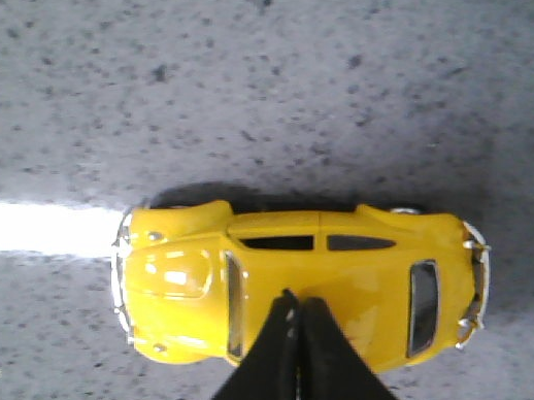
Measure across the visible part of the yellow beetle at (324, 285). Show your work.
Real span ≈ 10.7 cm
Edges: (112, 277), (488, 292)
Span in the image = √((488 - 112)² + (292 - 277)²) = 376 px
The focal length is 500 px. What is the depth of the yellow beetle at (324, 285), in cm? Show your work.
Distance from the camera = focal length × real span / span in the image = 500 × 10.7 / 376 = 14.2 cm
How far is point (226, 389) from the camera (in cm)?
7.9
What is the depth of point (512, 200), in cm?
16.1
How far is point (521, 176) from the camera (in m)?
0.16
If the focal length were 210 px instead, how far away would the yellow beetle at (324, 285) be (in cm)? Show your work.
Distance from the camera = focal length × real span / span in the image = 210 × 10.7 / 376 = 6.0 cm
